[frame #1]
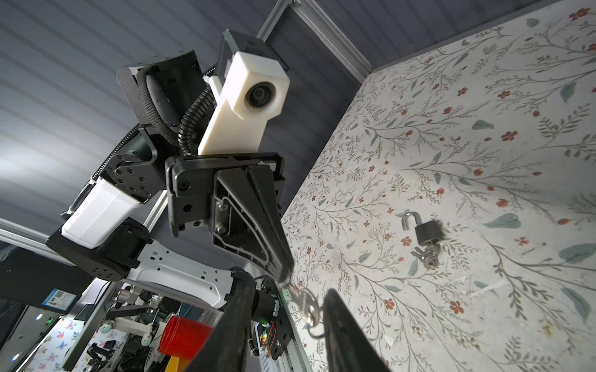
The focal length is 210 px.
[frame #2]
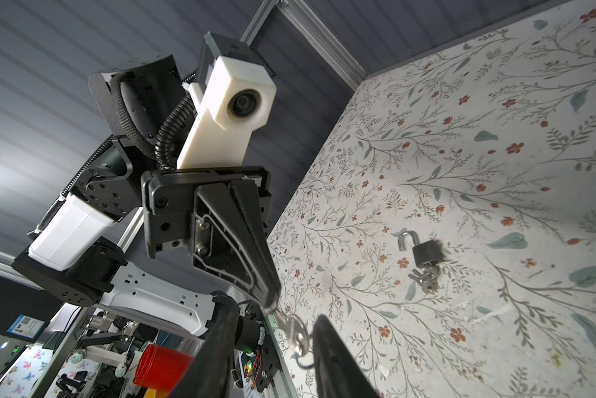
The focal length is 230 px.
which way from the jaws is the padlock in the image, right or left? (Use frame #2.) right
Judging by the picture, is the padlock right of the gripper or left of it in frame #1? right
